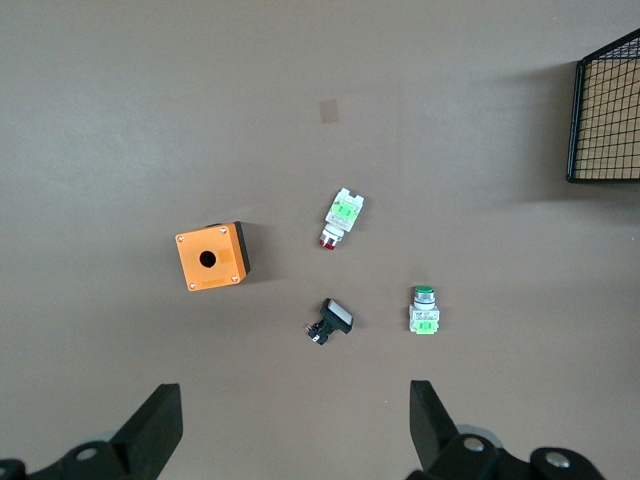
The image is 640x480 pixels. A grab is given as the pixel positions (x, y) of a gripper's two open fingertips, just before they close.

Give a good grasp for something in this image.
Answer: [[402, 307], [442, 307]]

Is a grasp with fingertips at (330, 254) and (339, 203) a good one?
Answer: No

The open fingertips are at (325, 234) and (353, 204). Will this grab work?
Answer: No

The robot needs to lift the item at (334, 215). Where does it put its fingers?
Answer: [[321, 210], [357, 228]]

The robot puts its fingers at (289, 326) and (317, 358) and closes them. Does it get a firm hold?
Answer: No

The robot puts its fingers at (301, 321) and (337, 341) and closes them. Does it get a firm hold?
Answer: Yes

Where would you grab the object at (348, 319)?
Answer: [[313, 306], [352, 331]]

